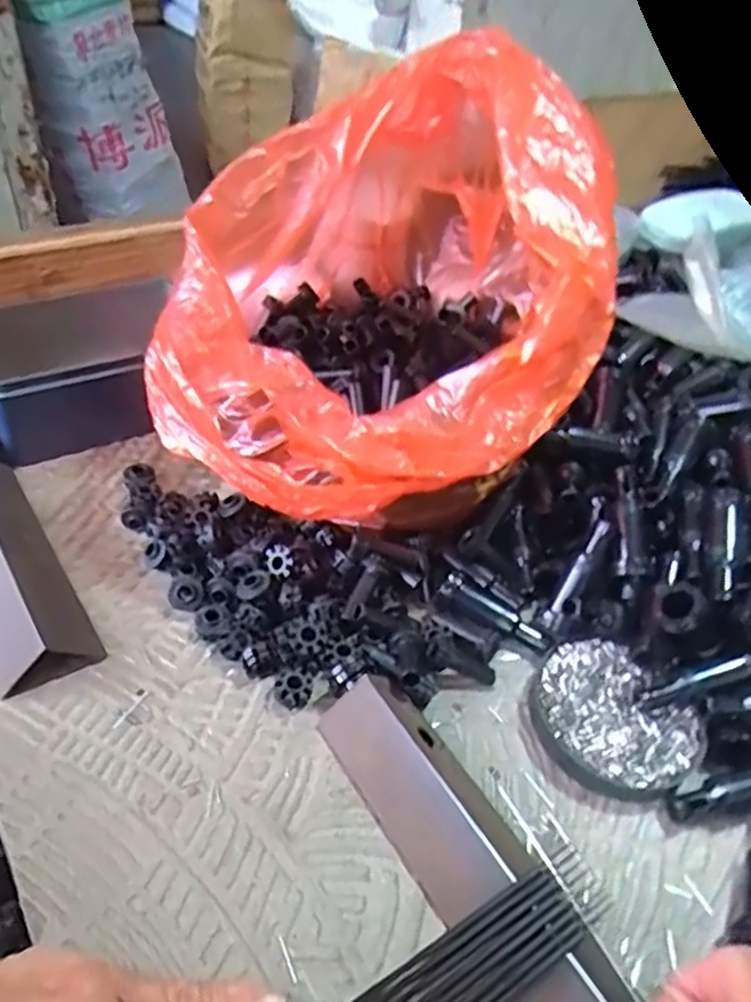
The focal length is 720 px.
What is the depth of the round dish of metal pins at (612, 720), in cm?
35.9
